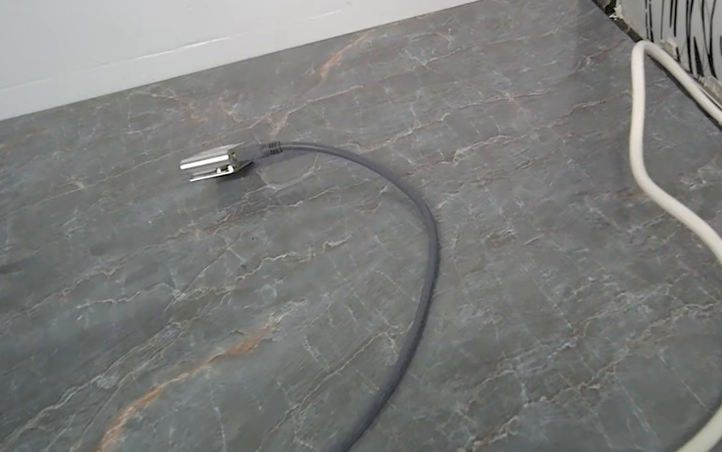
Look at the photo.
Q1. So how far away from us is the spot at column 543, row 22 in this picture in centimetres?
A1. Approximately 36.1 cm.

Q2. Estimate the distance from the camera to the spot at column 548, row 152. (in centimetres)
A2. Approximately 26.7 cm.

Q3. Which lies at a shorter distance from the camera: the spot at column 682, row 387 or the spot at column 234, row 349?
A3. The spot at column 682, row 387.

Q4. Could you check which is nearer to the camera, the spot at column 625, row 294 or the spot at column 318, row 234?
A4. The spot at column 625, row 294.

